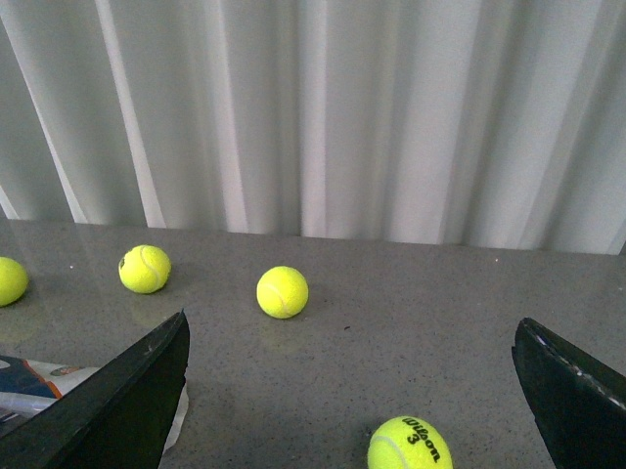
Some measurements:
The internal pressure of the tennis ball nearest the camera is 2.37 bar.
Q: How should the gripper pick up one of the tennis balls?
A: Centre the jaws on either side of the ball and close them gently until it is held firmly, so it doesn't roll away.
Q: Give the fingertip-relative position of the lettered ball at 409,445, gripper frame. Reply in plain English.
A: Should be 0.067 m right, 0.222 m down and 0.106 m forward.
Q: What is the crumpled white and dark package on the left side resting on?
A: It is resting on the dark grey surface.
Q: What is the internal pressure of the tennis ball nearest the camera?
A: Its internal pressure is 2.37 bar.
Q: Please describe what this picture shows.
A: Four yellow-green tennis balls and a partly hidden white and dark package lie on a dark grey surface in front of a pale curtain, with two black gripper fingers at the lower edges.
